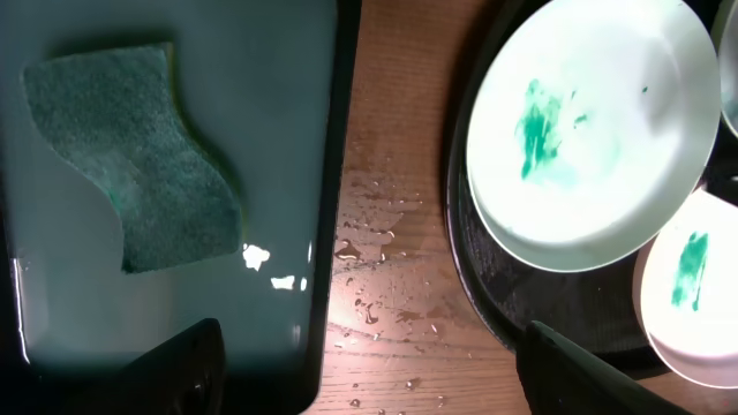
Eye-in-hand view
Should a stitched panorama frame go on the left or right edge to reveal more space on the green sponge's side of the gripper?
left

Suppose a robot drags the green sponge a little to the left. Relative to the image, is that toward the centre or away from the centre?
away from the centre

